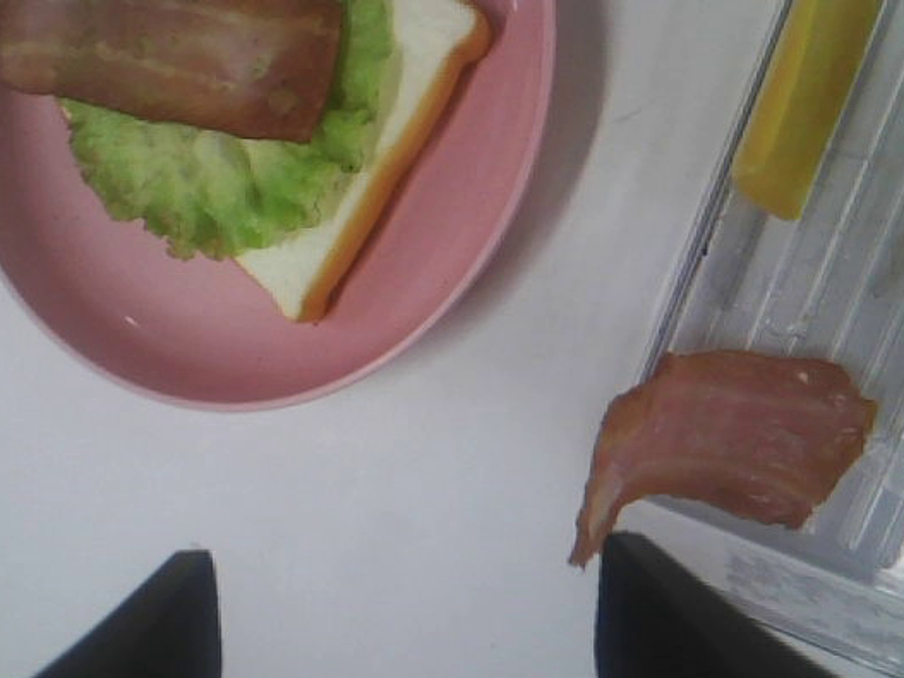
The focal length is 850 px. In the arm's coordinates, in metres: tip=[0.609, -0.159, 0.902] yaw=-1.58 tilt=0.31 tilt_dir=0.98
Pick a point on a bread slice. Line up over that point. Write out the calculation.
Bread slice: at (441, 35)
Spot straight below the gripper: (517, 382)
Gap right in the picture ≈ -0.024 m
Gap up in the picture ≈ 0.104 m
Picture right, in the arm's axes = (cos(yaw), sin(yaw)) = (cos(-1.58), sin(-1.58)) = (-0.009, -1.000)
Picture up, in the arm's axes = (-sin(yaw), cos(yaw)) = (1.000, -0.009)
Move = gap right · picture right + gap up · picture up = -0.024 · (-0.009, -1.000) + 0.104 · (1.000, -0.009) = (0.104, 0.023) m
Target = tip + move = (0.609, -0.159) + (0.104, 0.023) = (0.713, -0.136) m
Distance to move = √(0.104² + 0.023²) = 0.107 m
Lined up to begin with (within 0.02 m)? 0.107 ≥ 0.02, so no
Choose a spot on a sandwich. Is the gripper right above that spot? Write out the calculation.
Sandwich: at (275, 172)
Spot straight below the gripper: (517, 382)
Gap right in the picture ≈ -0.074 m
Gap up in the picture ≈ 0.064 m
Picture right, in the arm's axes = (cos(yaw), sin(yaw)) = (cos(-1.58), sin(-1.58)) = (-0.009, -1.000)
Picture up, in the arm's axes = (-sin(yaw), cos(yaw)) = (1.000, -0.009)
Move = gap right · picture right + gap up · picture up = -0.074 · (-0.009, -1.000) + 0.064 · (1.000, -0.009) = (0.065, 0.073) m
Target = tip + move = (0.609, -0.159) + (0.065, 0.073) = (0.674, -0.086) m
Distance to move = √(0.065² + 0.073²) = 0.098 m
Lined up (within 0.02 m)? 0.098 ≥ 0.02, so no
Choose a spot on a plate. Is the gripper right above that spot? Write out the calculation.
Plate: at (186, 330)
Spot straight below the gripper: (517, 382)
Gap right in the picture ≈ -0.114 m
Gap up in the picture ≈ 0.012 m
Picture right, in the arm's axes = (cos(yaw), sin(yaw)) = (cos(-1.58), sin(-1.58)) = (-0.009, -1.000)
Picture up, in the arm's axes = (-sin(yaw), cos(yaw)) = (1.000, -0.009)
Move = gap right · picture right + gap up · picture up = -0.114 · (-0.009, -1.000) + 0.012 · (1.000, -0.009) = (0.013, 0.114) m
Target = tip + move = (0.609, -0.159) + (0.013, 0.114) = (0.622, -0.045) m
Distance to move = √(0.013² + 0.114²) = 0.115 m
Lined up (within 0.02 m)? 0.115 ≥ 0.02, so no
